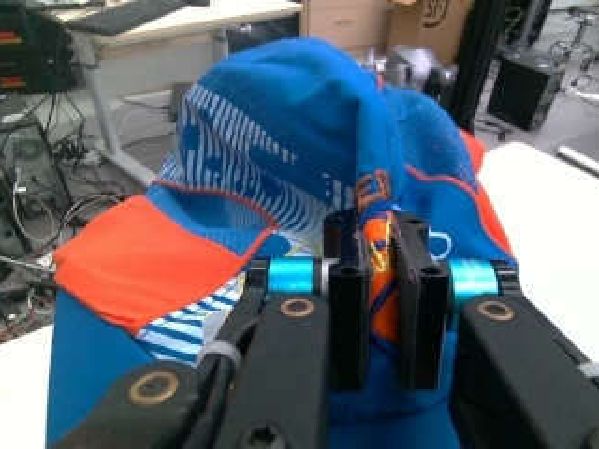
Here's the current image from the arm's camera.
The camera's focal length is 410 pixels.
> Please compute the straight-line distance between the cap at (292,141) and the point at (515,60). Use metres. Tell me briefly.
That's roughly 2.63 meters.
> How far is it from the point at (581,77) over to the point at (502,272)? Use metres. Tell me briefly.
About 4.03 meters, straight-line.
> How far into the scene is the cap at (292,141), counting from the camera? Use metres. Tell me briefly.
Maybe 0.16 meters.
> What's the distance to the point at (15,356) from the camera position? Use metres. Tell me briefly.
Looks like 0.40 meters.
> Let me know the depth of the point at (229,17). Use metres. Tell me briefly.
1.35 meters from the camera.
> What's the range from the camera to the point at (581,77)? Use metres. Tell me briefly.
Maybe 3.16 meters.
